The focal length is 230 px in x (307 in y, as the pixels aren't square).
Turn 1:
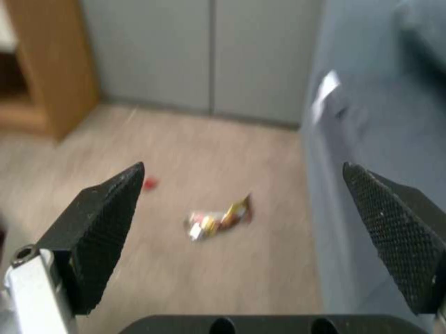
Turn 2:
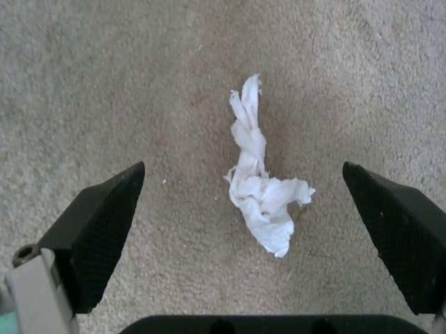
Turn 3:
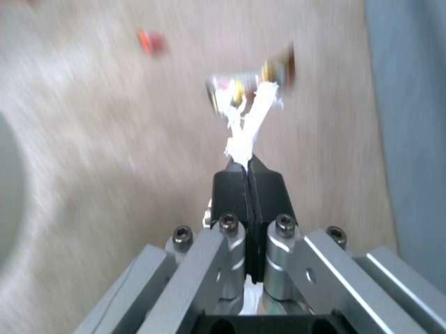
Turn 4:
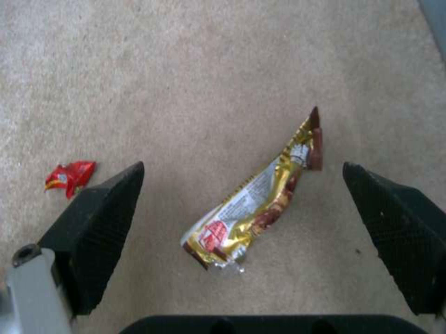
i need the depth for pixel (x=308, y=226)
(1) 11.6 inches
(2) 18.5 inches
(1) 11.6 inches
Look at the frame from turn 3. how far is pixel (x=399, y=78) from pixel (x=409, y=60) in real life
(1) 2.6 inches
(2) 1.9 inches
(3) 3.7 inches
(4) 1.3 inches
(4) 1.3 inches
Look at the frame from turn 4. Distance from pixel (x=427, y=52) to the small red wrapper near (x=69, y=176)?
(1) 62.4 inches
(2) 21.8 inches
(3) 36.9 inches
(2) 21.8 inches
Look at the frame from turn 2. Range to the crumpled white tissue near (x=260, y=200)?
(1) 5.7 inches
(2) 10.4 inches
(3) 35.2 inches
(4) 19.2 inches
(1) 5.7 inches
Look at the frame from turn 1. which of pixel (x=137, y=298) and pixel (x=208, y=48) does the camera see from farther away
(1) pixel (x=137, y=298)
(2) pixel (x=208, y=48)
(2) pixel (x=208, y=48)
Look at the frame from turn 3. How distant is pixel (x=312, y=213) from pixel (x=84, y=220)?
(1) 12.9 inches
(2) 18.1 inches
(2) 18.1 inches
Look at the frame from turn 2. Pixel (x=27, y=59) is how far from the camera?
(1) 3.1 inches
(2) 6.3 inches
(2) 6.3 inches
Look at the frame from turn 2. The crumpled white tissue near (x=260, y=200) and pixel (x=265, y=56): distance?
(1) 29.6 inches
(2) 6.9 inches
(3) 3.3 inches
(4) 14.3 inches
(3) 3.3 inches
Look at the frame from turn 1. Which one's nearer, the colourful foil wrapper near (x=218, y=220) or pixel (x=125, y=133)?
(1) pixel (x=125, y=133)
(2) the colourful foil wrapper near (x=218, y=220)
(2) the colourful foil wrapper near (x=218, y=220)
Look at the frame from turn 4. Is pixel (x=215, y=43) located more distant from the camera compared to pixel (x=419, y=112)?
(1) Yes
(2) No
(1) Yes
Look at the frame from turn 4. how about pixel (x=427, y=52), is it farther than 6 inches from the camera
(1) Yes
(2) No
(1) Yes
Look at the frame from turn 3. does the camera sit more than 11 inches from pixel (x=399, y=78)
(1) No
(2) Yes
(2) Yes
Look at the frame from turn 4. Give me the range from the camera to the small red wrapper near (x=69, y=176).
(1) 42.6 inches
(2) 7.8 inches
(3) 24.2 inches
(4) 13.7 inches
(4) 13.7 inches
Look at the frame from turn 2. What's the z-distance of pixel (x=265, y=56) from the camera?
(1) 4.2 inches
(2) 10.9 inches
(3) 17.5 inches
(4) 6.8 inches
(4) 6.8 inches
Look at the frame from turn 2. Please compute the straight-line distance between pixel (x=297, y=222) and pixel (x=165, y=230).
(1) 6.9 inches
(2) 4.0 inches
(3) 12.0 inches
(2) 4.0 inches
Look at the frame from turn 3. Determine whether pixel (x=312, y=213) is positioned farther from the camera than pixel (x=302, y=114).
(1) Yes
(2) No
(2) No
